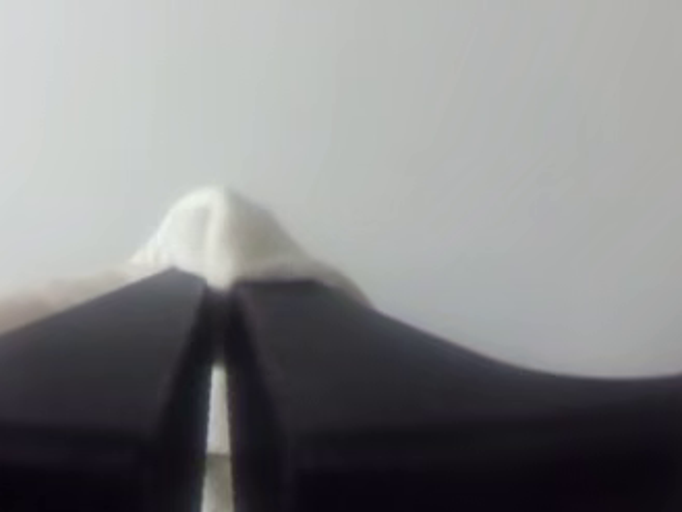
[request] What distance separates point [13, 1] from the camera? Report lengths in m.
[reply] About 0.511m.
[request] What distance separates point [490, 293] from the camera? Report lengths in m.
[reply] About 0.510m.
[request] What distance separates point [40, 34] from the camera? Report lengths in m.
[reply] About 0.516m.
